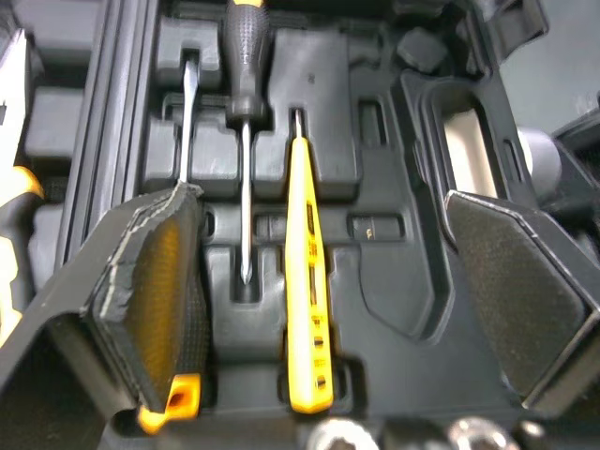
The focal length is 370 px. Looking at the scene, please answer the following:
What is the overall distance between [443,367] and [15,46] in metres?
0.241

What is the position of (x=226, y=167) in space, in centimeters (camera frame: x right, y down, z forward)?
(-3.3, -2.5, 16.2)

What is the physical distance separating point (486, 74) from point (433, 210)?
0.296 feet

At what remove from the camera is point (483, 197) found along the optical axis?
90mm

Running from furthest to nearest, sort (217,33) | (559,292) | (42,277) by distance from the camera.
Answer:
(217,33) > (42,277) > (559,292)

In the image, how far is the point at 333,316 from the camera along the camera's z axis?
5.81 inches

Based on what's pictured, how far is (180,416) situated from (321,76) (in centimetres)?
16.5

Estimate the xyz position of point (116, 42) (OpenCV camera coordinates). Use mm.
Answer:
(-89, -88, 175)

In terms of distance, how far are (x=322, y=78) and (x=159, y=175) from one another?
0.318ft

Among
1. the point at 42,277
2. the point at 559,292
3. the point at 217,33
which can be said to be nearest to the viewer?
the point at 559,292

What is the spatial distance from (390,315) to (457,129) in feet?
0.360

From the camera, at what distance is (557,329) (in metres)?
0.063

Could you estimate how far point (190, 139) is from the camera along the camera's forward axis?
6.50 inches

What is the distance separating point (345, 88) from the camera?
19.4 centimetres

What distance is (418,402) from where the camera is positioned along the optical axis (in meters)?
0.136

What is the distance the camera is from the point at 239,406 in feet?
0.434

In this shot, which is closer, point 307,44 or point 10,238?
point 10,238

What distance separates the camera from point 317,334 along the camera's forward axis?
0.455 ft

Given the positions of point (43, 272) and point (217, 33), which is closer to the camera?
point (43, 272)

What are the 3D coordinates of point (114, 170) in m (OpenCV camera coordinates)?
(-0.079, -0.023, 0.154)

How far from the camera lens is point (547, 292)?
0.065m

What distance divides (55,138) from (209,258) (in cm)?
9.0
